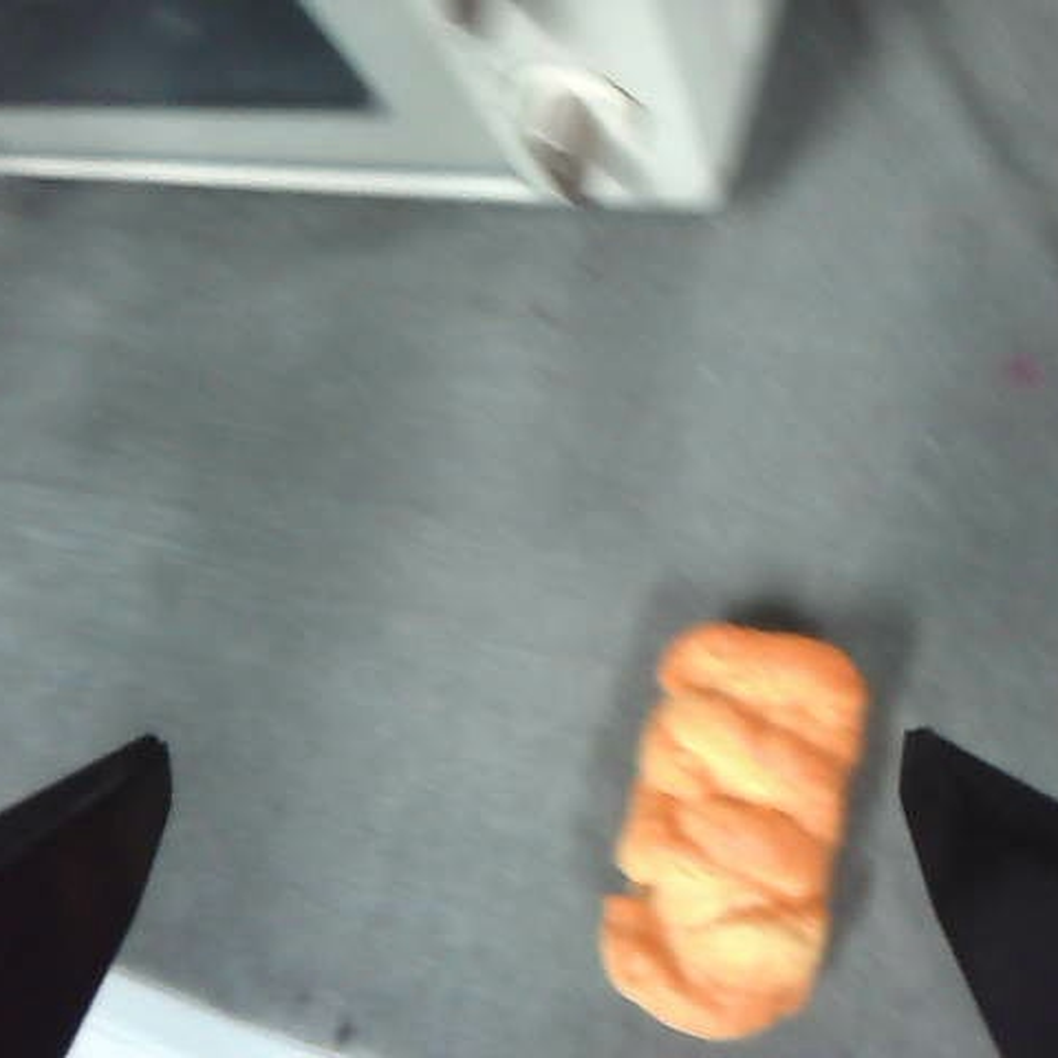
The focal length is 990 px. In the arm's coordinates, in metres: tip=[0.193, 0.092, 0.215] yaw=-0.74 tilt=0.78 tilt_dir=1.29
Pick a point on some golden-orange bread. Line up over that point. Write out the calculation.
Golden-orange bread: at (752, 739)
Where the gripper would land: (764, 812)
Gap right in the image ≈ -0.001 m
Gap up in the image ≈ 0.018 m
Image right, in the arm's axes = (cos(yaw), sin(yaw)) = (cos(-0.74), sin(-0.74)) = (0.738, -0.674)
Image up, in the arm's axes = (-sin(yaw), cos(yaw)) = (0.674, 0.738)
Move = gap right × image right + gap up × image up = -0.001 × (0.738, -0.674) + 0.018 × (0.674, 0.738) = (0.011, 0.014) m
Target = tip + move = (0.193, 0.092) + (0.011, 0.014) = (0.204, 0.106) m
Length of the move = √(0.011² + 0.014²) = 0.018 m
Lined up to begin with (within 0.02 m)? 0.018 < 0.02, so yes
